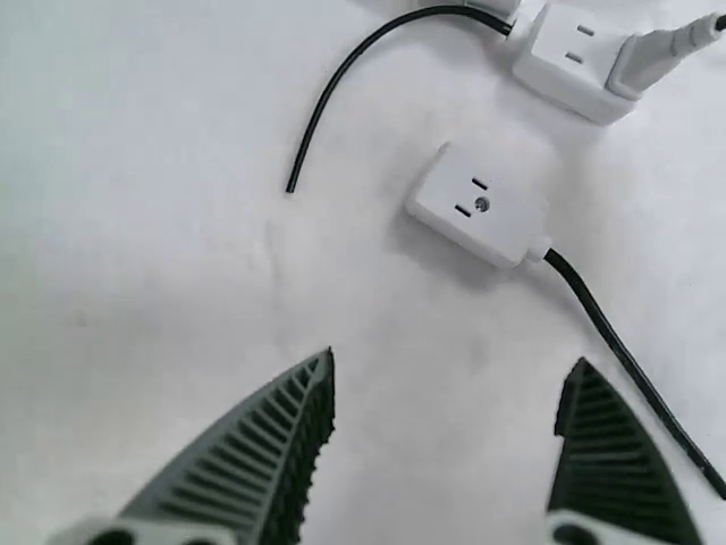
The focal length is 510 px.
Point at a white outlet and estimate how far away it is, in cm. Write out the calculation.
Location: (492, 220)
Edges: (426, 175), (543, 252)
Apparent size = √((543 − 426)² + (252 − 175)²) = 140 px
Real size ≈ 5.4 cm
Depth = focal length × real size / apparent size = 510 × 5.4 / 140 = 19.7 cm
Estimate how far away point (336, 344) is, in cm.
19.5
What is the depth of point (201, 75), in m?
0.186
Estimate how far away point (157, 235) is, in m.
0.189
